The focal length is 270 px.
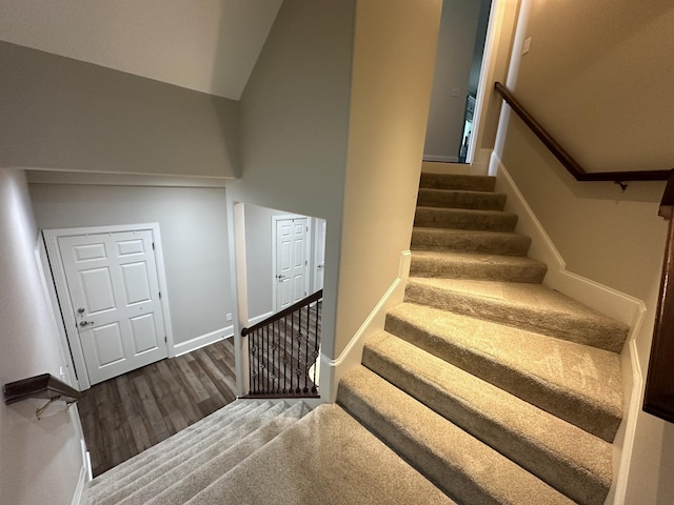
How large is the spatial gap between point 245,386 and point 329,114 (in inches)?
113

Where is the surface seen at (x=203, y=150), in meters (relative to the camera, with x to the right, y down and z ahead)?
(-0.96, -0.73, 1.93)

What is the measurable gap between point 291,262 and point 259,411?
2.99 metres

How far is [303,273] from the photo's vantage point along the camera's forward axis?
5395 mm

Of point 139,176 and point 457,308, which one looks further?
point 139,176

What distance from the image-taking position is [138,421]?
10.0ft

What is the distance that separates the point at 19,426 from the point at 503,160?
3.94 m

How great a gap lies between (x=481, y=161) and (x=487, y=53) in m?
1.19

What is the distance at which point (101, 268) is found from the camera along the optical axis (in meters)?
3.23

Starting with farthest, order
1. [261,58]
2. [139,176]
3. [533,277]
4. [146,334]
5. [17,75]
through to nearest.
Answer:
[146,334]
[139,176]
[533,277]
[261,58]
[17,75]

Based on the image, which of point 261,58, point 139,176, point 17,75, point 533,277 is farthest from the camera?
point 139,176

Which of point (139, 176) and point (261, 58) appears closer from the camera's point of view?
point (261, 58)

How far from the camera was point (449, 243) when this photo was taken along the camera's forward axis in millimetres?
2422

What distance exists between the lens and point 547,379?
1376mm

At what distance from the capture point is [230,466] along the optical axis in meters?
1.60

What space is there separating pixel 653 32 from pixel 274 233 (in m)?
4.32

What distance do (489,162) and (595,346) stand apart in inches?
87.7

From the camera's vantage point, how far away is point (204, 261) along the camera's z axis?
405cm

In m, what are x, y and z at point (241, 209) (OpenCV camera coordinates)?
(-0.88, -0.39, 2.47)

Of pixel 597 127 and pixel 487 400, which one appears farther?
pixel 597 127

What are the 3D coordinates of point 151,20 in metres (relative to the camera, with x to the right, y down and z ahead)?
(-0.94, -1.18, 1.36)

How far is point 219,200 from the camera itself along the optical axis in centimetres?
395

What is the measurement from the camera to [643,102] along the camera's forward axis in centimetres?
152
